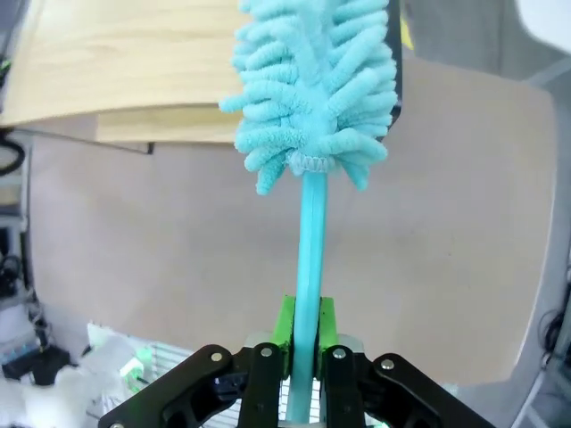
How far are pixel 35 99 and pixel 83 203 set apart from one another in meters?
0.482

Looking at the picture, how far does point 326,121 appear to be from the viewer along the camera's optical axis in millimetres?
119

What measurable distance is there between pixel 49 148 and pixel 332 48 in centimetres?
91.5

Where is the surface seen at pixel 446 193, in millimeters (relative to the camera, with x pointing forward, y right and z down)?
(487, 275, -51)

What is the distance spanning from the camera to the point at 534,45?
439 mm

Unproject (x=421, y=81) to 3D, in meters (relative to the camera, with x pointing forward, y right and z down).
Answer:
(0.479, 0.240, -0.241)

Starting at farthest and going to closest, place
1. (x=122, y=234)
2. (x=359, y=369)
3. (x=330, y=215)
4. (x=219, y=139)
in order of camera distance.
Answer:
(x=122, y=234) → (x=330, y=215) → (x=219, y=139) → (x=359, y=369)

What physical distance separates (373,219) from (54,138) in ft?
2.715

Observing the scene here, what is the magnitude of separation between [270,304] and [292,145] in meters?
0.504

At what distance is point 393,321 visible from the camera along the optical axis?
1.742 ft

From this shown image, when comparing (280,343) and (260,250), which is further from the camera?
(260,250)

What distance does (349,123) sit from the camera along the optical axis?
4.90 inches

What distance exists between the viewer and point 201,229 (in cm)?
61.8

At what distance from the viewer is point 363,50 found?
0.370ft

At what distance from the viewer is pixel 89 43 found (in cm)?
25.3

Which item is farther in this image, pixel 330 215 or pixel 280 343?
pixel 330 215

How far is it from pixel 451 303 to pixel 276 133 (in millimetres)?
513

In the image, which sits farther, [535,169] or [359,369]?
[535,169]

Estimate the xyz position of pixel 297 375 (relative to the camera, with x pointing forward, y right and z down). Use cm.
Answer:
(11.4, 0.7, 5.7)

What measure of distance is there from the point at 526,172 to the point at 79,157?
3.148 ft

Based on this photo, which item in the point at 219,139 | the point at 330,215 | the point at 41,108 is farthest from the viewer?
the point at 330,215

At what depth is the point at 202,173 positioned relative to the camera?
60.6 cm

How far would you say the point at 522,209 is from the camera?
1.470 ft
